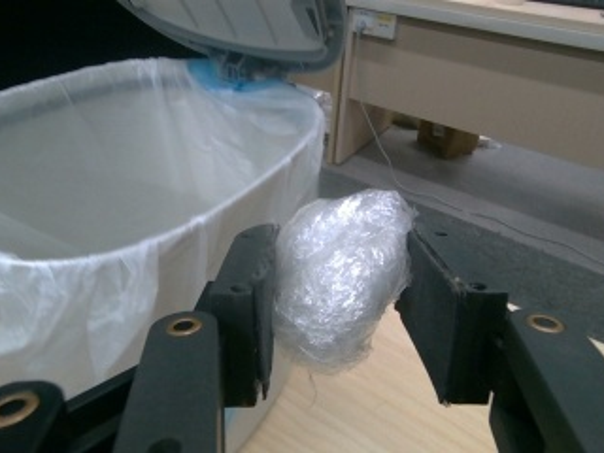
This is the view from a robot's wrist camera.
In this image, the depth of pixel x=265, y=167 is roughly 11.4 inches.
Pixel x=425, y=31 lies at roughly 54.4 inches from the camera.
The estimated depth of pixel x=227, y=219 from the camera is 6.6 inches.
